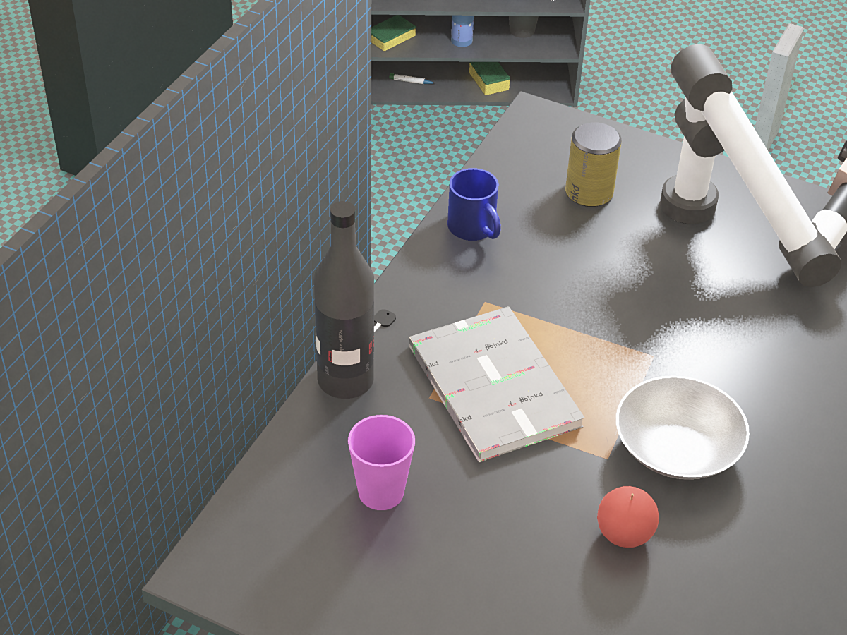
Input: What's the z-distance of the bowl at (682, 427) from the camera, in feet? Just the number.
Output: 6.4
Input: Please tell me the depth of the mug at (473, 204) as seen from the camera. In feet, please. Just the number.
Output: 7.1
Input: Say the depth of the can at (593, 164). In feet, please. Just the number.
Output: 7.2
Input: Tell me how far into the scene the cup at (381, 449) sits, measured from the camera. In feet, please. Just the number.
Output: 6.1
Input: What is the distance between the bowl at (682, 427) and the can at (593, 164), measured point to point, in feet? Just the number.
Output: 1.5
